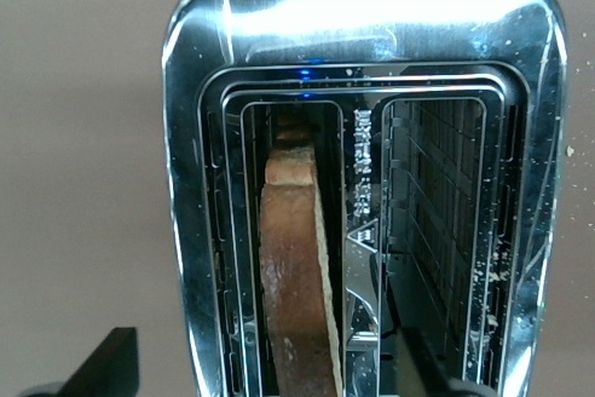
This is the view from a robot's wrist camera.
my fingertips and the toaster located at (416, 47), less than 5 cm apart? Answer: no
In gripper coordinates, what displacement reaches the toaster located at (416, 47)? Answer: 5.1 cm right, then 10.1 cm up, then 0.6 cm forward
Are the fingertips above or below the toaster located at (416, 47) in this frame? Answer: below
